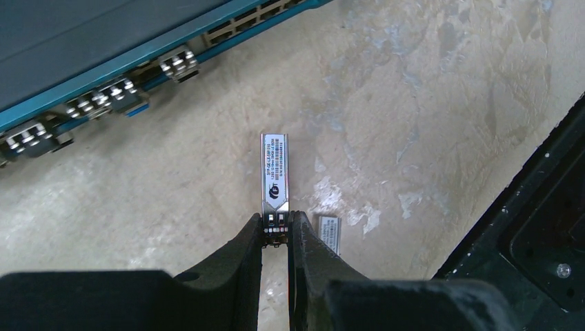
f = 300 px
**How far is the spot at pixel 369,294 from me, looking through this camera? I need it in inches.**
1.3 inches

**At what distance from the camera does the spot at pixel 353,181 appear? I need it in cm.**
17.8 centimetres

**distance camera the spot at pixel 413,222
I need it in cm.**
18.5 centimetres

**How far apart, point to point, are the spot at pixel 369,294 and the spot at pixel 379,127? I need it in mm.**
157 millimetres

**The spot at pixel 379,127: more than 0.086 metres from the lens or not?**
Yes

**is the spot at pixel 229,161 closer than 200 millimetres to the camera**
Yes

